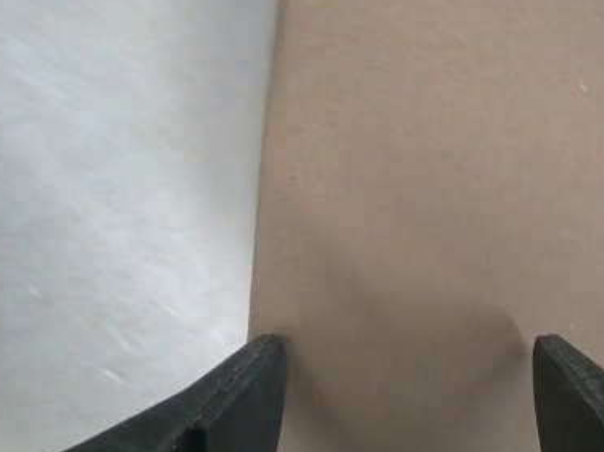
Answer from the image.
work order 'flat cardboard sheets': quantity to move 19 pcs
**how far away is the surface at (26, 427) from the spot at pixel (492, 119)
Reply in plain English.**
About 6.4 inches, straight-line.

**So how far away from us is the spot at pixel (492, 119) in this picture? Reply in plain English.**
Depth: 5.7 inches.

**does the surface at (421, 26) sit closer to the lens than the surface at (139, 373) does**
yep

**What's the z-distance of the surface at (29, 190) from the camera? Reply in plain English.**
Around 8.0 inches.

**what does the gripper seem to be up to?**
it's held open over a flat brown surface, but the exact task isn't clear.

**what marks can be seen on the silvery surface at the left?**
light scratches and scuffs

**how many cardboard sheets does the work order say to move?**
the work order says to move 19 pcs.

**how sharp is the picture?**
a bit soft and blurry

